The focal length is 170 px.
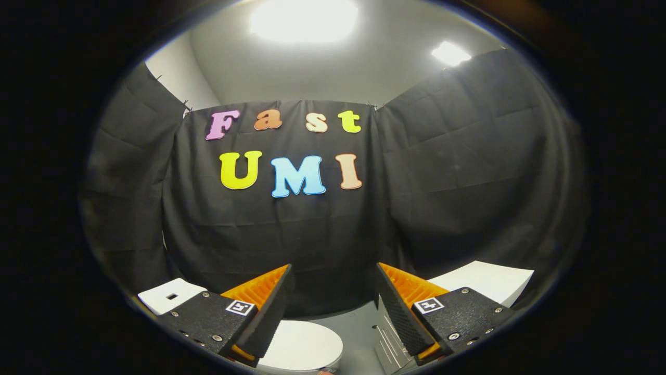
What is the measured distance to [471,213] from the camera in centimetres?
61.2

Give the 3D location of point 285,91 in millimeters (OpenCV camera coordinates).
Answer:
(-913, -2040, 2347)

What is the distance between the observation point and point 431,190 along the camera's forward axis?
0.84m

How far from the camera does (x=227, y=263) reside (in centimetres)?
84.1

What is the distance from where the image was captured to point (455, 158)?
721 millimetres

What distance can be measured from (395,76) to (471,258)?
286.9 cm

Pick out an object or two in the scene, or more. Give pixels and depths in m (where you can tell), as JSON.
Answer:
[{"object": "black cloth wall", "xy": [312, 235], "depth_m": 1.019}, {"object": "grey ribbed panel", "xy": [390, 344]}, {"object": "white toilet lid", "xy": [302, 344]}]

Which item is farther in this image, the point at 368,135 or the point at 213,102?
the point at 213,102

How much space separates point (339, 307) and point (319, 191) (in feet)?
3.19

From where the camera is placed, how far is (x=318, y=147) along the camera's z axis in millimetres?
1193

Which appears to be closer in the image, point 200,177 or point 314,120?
point 200,177

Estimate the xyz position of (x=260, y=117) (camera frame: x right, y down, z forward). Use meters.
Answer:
(-0.639, -0.718, 1.159)

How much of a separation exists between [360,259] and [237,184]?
1.00 m

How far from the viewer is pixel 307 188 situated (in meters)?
1.09

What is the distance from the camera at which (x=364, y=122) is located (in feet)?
4.55

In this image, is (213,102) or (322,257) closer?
(322,257)

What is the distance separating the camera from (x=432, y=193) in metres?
0.83

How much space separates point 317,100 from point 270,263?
62.17 inches
